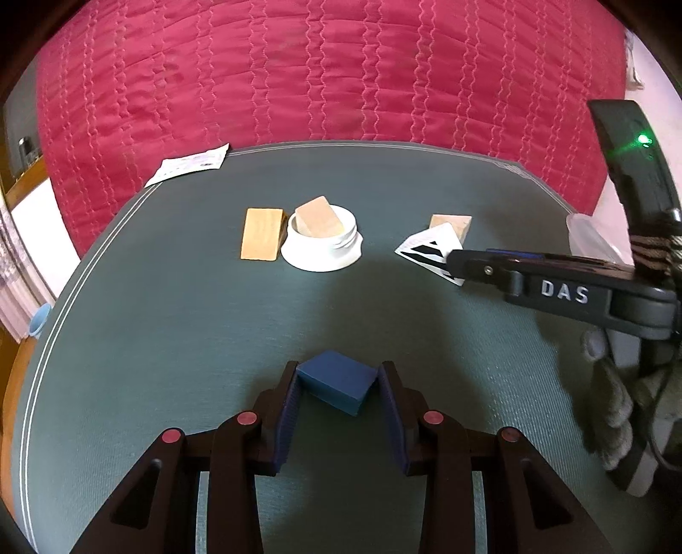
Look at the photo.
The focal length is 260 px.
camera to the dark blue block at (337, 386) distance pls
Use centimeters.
Approximately 10.5 centimeters.
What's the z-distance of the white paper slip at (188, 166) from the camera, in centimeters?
It's roughly 34.9 centimeters from the lens.
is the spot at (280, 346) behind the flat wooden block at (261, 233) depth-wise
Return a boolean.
False
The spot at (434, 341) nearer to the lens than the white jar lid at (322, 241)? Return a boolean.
True
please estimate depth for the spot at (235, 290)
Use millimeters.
Approximately 174 millimeters.
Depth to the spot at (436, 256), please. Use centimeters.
Approximately 17.9 centimeters.
